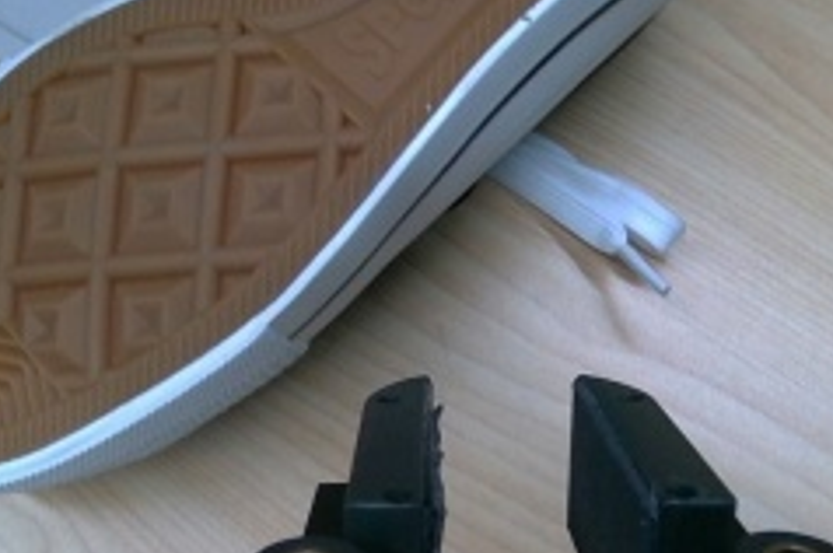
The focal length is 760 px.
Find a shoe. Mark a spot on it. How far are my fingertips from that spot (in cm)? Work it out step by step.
Where the fingertips would meet: pixel (500, 429), depth ≈ 11.2 cm
Shoe: pixel (176, 183), depth ≈ 15.6 cm
Forward = object depth − fingertip depth = 15.6 − 11.2 = 4.4 cm
Right of the fingertips ≈ -6.3 cm
Down from the fingertips ≈ -4.8 cm
Distance = √(forward² + right² + down²) = √(4.4² + (-6.3)² + (-4.8)²) = 9.1 cm
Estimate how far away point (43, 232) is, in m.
0.16
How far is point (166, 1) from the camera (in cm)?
16.3
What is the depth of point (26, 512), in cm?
19.1
